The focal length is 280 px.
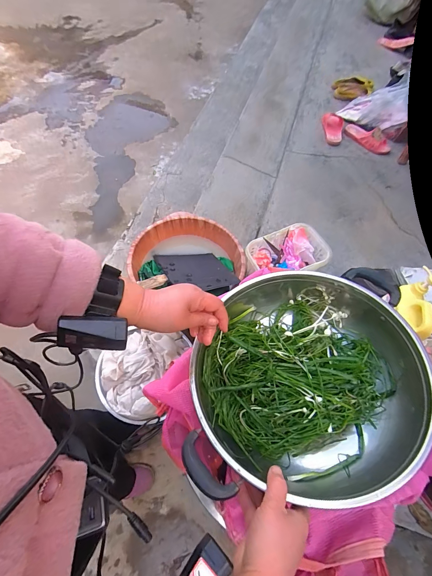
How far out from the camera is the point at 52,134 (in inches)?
73.69

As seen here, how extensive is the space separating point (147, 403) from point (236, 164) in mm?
1166

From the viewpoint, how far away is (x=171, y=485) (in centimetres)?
100.6

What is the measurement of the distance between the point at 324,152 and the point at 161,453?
4.597ft

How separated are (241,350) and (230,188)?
3.404 feet

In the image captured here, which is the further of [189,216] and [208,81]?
[208,81]

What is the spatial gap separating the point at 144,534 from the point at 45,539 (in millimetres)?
135

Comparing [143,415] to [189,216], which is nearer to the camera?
[143,415]

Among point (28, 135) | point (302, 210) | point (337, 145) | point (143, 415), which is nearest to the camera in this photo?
point (143, 415)

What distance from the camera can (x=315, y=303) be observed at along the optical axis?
0.530 metres

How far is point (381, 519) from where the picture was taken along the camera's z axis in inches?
17.29

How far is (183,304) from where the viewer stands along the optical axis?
36.0 cm

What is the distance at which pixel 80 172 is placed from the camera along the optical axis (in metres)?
1.760

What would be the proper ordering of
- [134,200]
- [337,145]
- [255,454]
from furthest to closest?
[134,200] → [337,145] → [255,454]

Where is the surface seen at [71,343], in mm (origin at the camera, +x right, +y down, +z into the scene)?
(-151, 58, 296)

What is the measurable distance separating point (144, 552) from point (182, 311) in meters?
1.041

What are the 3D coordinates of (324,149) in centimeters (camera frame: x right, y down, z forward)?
(48.2, -61.6, 125.4)

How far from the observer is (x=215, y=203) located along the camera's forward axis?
131.5cm

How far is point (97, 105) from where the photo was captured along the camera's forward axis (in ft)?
6.852

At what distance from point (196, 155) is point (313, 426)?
1.584 metres

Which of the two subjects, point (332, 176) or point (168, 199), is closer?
point (332, 176)

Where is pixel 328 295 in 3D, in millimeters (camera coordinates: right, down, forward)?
(205, 13, 517)

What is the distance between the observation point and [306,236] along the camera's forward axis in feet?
2.892
